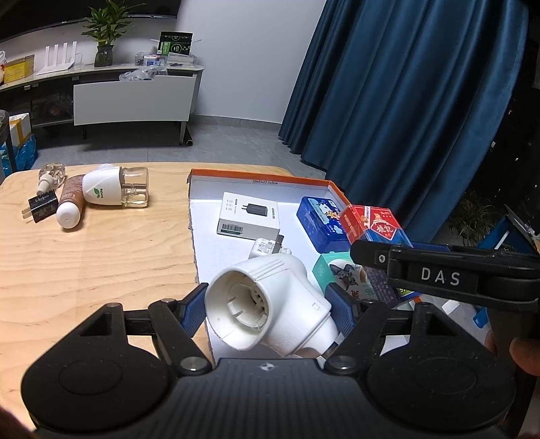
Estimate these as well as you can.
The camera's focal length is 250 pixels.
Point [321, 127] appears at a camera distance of 1.38 m.
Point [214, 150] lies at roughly 1.34 m from the camera.
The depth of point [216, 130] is 1.59 m.
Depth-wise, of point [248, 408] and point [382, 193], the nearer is point [248, 408].
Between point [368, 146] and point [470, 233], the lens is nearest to point [368, 146].
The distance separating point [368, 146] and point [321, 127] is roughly 0.37 m.
